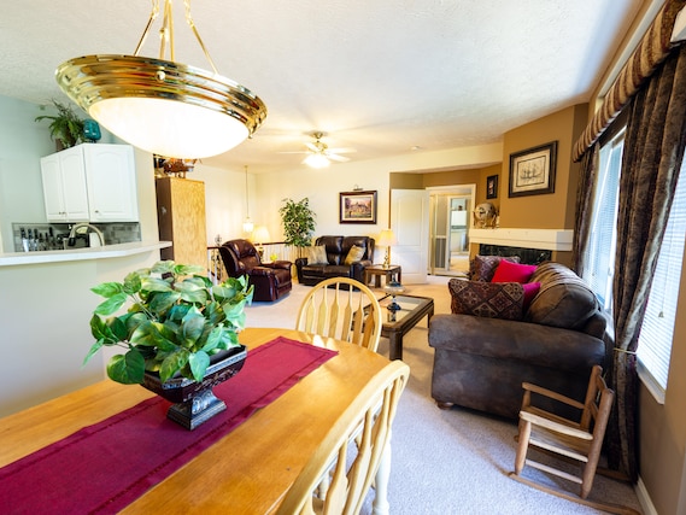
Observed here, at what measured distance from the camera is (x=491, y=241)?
15.0 feet

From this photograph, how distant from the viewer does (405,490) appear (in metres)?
1.53

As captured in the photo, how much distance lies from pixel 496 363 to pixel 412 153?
4622 mm

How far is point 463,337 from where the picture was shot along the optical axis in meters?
1.99

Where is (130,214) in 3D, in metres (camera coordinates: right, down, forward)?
(-2.27, -0.46, 3.24)

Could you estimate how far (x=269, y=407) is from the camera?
1.00 meters

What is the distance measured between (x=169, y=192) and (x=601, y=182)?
4.63 metres

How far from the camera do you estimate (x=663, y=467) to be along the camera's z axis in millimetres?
1328

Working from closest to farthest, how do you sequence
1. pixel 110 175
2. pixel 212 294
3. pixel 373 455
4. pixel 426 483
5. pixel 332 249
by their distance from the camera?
pixel 373 455 < pixel 212 294 < pixel 426 483 < pixel 110 175 < pixel 332 249

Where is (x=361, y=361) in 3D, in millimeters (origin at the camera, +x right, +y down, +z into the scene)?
(77, 452, 1344)

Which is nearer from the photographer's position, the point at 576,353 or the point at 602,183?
the point at 576,353

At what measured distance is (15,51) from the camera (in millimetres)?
2213

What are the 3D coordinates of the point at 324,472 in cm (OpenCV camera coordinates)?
(-3, 34, 49)

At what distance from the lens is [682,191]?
148 cm

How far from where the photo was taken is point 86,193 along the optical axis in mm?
3139

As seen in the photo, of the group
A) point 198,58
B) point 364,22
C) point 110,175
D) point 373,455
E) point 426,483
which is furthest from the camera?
point 110,175

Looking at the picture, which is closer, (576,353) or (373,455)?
(373,455)

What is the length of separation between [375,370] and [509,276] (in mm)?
2547

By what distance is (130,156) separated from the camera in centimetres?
320

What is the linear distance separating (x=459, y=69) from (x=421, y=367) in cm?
260

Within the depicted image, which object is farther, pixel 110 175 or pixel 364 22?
pixel 110 175

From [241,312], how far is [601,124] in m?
2.88

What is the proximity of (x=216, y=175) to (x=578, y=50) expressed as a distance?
6153 mm
